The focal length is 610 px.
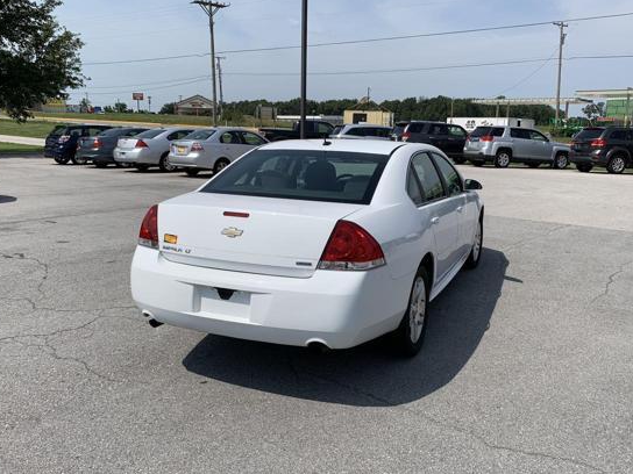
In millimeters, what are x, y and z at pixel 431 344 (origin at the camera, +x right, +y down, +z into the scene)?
(891, 836, 4675)

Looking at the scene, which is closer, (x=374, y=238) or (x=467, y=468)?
(x=467, y=468)

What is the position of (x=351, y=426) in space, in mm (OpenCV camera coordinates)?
(200, 1071, 3391)

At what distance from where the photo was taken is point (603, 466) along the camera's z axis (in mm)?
3030

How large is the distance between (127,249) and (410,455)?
18.5 feet

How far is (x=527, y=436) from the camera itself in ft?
10.9

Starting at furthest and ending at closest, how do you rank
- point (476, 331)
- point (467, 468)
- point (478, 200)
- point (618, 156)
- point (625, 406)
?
1. point (618, 156)
2. point (478, 200)
3. point (476, 331)
4. point (625, 406)
5. point (467, 468)

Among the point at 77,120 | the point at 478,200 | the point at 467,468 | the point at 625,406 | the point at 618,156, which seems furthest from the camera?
the point at 77,120

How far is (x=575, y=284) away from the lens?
6632 millimetres

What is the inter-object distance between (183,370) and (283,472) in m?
1.42

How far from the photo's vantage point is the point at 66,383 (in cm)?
388

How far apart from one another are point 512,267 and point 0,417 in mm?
5748

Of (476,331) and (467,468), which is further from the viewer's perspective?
(476,331)

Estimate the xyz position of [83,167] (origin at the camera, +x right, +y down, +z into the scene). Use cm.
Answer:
(-844, -250, 2238)

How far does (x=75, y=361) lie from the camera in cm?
423

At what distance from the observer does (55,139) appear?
2429cm

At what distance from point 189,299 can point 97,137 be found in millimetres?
19767

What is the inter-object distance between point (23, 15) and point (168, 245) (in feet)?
111

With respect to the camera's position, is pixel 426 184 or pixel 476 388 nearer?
pixel 476 388

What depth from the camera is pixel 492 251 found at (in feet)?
27.2

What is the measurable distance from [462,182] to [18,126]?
65.2m

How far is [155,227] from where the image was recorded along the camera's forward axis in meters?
4.08

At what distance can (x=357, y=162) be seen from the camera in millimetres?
4685
